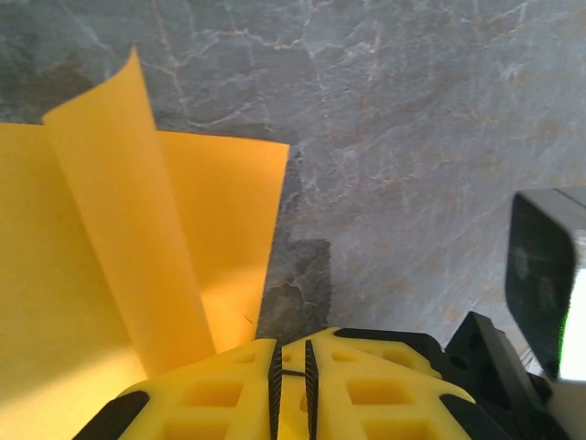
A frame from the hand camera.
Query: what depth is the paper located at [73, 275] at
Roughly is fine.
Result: about 80 millimeters
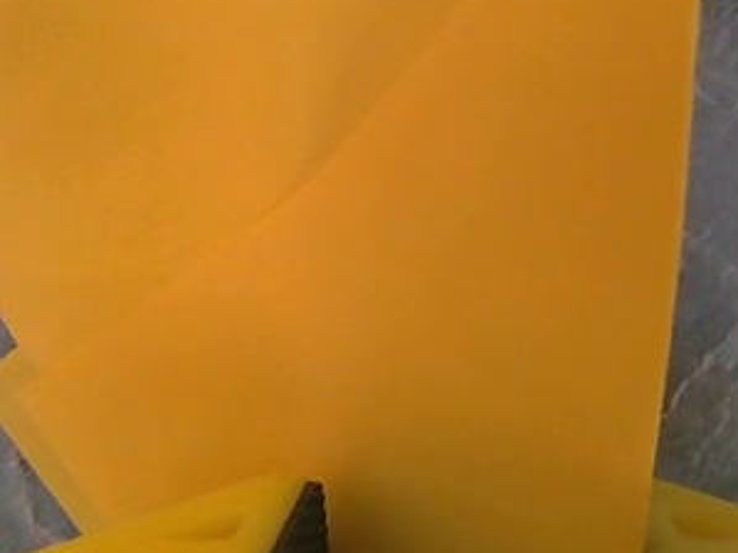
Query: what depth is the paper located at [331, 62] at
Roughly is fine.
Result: about 96 millimeters
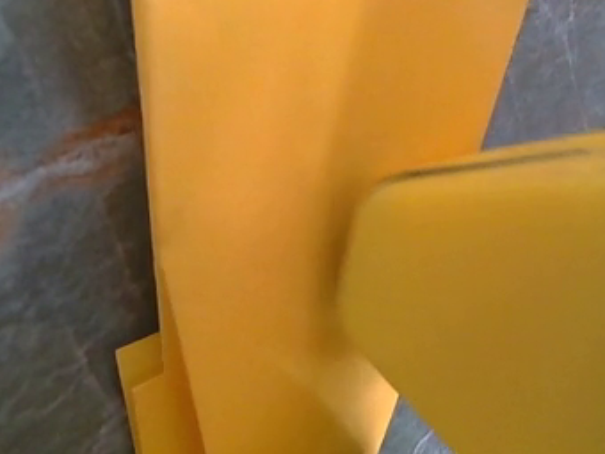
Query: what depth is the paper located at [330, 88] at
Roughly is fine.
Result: about 68 millimeters
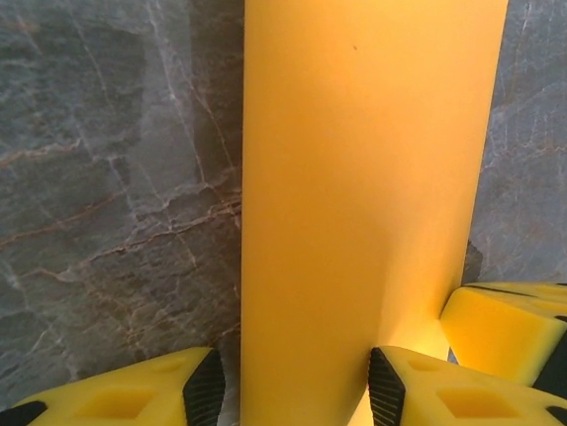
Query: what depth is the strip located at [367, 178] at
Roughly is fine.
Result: about 90 millimeters
